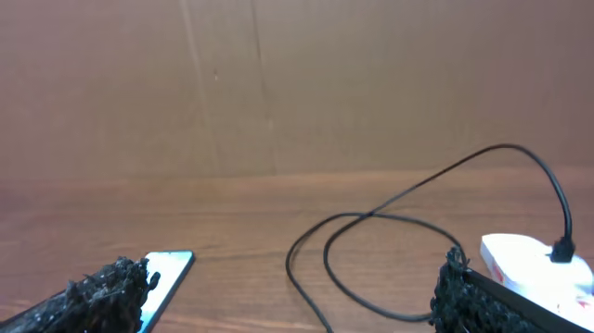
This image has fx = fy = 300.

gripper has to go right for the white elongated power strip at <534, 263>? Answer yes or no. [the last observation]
yes
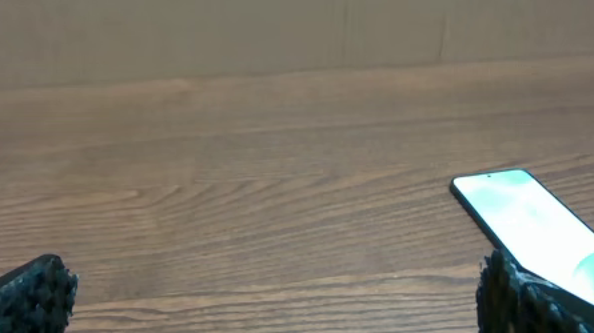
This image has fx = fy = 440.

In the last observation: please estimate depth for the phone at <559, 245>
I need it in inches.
Maybe 12.4 inches.
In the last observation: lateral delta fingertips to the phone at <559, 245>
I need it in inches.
Just about 8.0 inches to the right.
